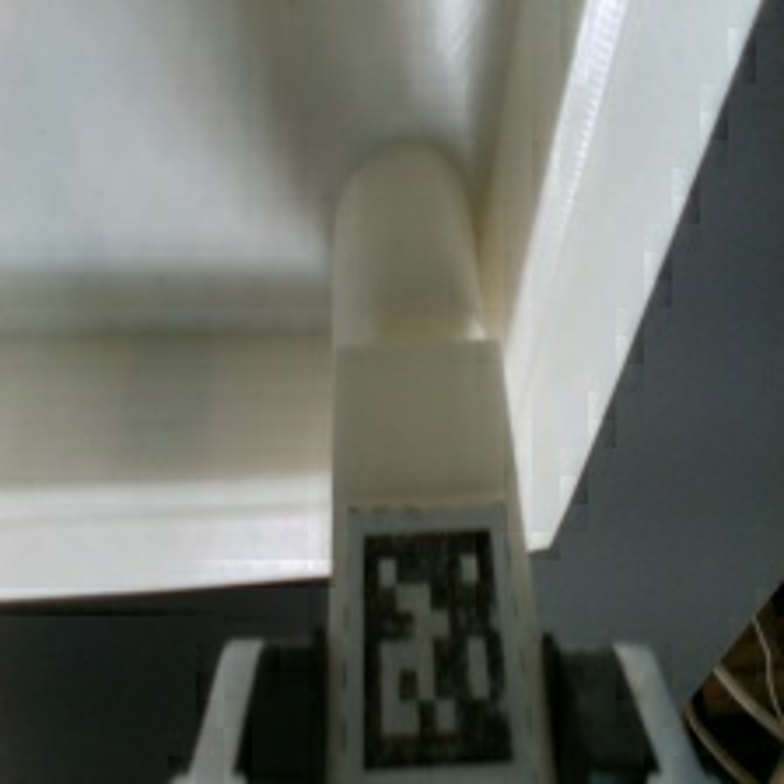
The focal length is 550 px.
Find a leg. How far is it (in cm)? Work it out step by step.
Location: (414, 386)
Edges: (334, 465), (512, 465)
Size in the image = 512 − 334 = 178 px
True size ≈ 2.7 cm
Depth = focal length × true size / size in the image = 550 × 2.7 / 178 = 8.3 cm
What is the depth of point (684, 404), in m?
0.180
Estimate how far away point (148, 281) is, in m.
0.132
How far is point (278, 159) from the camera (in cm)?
12.0
